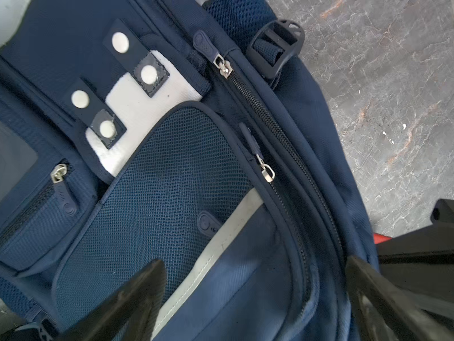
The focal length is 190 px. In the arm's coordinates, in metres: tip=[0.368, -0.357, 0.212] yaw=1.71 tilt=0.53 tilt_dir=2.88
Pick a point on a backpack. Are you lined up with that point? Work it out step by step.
Backpack: at (166, 149)
Spot straight below the gripper: (245, 249)
Gap right in the image ≈ -0.056 m
Gap up in the image ≈ 0.062 m
Image right, in the arm's axes = (cos(yaw), sin(yaw)) = (cos(1.71), sin(1.71)) = (-0.139, 0.990)
Image up, in the arm's axes = (-sin(yaw), cos(yaw)) = (-0.990, -0.139)
Move = gap right × image right + gap up × image up = -0.056 × (-0.139, 0.990) + 0.062 × (-0.990, -0.139) = (-0.054, -0.064) m
Target = tip + move = (0.368, -0.357) + (-0.054, -0.064) = (0.314, -0.421) m
Length of the move = √((-0.054)² + (-0.064)²) = 0.084 m
Lined up (within 0.02 m)? 0.084 ≥ 0.02, so no
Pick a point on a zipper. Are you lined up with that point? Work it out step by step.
Zipper: at (60, 171)
Spot straight below the gripper: (245, 249)
Gap right in the image ≈ -0.157 m
Gap up in the image ≈ 0.046 m
Image right, in the arm's axes = (cos(yaw), sin(yaw)) = (cos(1.71), sin(1.71)) = (-0.139, 0.990)
Image up, in the arm's axes = (-sin(yaw), cos(yaw)) = (-0.990, -0.139)
Move = gap right × image right + gap up × image up = -0.157 × (-0.139, 0.990) + 0.046 × (-0.990, -0.139) = (-0.024, -0.162) m
Target = tip + move = (0.368, -0.357) + (-0.024, -0.162) = (0.344, -0.519) m
Length of the move = √((-0.024)² + (-0.162)²) = 0.164 m
Lined up (within 0.02 m)? 0.164 ≥ 0.02, so no
